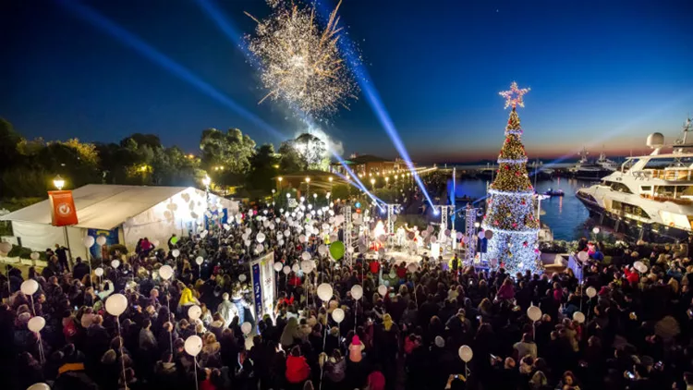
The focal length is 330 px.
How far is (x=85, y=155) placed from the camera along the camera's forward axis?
2950 cm

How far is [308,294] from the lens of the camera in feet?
28.5

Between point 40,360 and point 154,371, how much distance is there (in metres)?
2.57

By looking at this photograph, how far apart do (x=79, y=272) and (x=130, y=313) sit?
4195mm

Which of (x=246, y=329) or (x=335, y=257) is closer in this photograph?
(x=246, y=329)

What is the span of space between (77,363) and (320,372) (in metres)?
3.67

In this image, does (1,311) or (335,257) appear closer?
(1,311)

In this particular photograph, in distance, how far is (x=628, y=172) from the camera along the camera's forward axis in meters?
24.2

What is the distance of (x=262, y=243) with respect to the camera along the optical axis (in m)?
13.7

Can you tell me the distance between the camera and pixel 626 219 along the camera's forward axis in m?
23.7

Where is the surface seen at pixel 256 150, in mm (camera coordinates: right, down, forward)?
(-12729, -6332, 46625)

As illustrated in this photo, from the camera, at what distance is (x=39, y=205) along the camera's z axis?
49.5 feet

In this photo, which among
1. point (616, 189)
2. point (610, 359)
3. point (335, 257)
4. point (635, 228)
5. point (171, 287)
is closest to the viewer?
point (610, 359)

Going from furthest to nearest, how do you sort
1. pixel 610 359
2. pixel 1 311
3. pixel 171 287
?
pixel 171 287 → pixel 1 311 → pixel 610 359

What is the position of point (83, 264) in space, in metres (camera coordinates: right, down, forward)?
(-7.51, 1.99, 9.42)

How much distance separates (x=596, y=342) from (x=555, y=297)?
2426 mm

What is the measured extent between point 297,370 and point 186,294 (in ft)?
12.2

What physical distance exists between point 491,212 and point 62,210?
49.5ft

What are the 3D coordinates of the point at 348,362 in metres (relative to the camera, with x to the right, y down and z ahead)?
(0.04, 2.59, 5.09)

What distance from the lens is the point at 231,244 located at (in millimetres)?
12961

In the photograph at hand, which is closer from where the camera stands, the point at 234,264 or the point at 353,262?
the point at 234,264

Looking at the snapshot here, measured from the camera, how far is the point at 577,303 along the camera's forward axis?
284 inches

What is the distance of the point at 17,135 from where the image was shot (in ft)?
80.6
